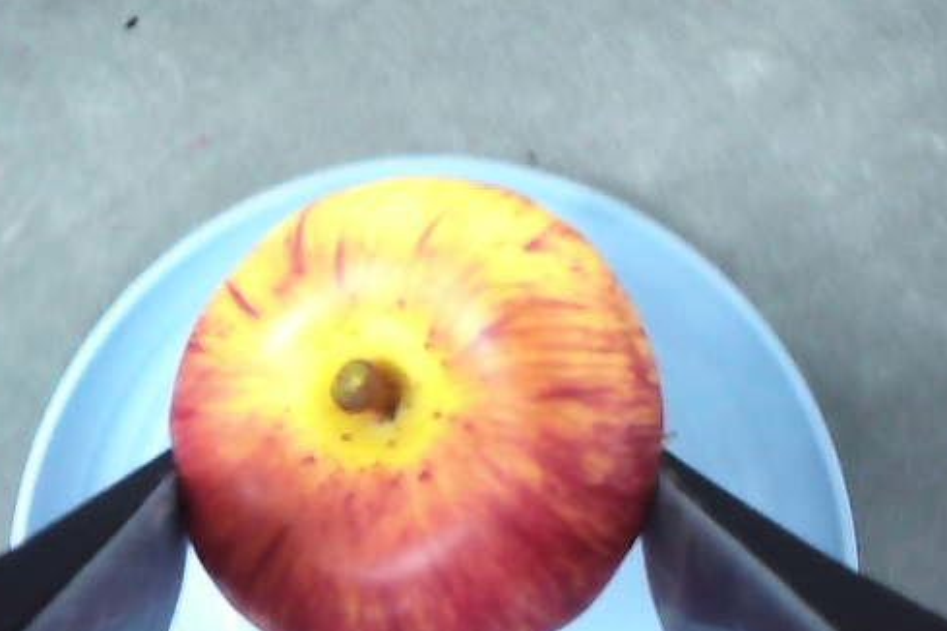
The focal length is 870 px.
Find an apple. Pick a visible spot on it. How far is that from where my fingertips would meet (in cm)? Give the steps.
Where the fingertips would meet: pixel (421, 469), depth ≈ 13.4 cm
Apple: pixel (417, 405), depth ≈ 11.3 cm
Forward = object depth − fingertip depth = 11.3 − 13.4 = -2.1 cm
Right of the fingertips ≈ 0.0 cm
Down from the fingertips ≈ -1.2 cm
Total distance = √(forward² + right² + down²) = √((-2.1)² + 0.0² + (-1.2)²) = 2.4 cm
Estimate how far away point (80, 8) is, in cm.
25.4
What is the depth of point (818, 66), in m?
0.254
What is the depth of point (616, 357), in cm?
11.5
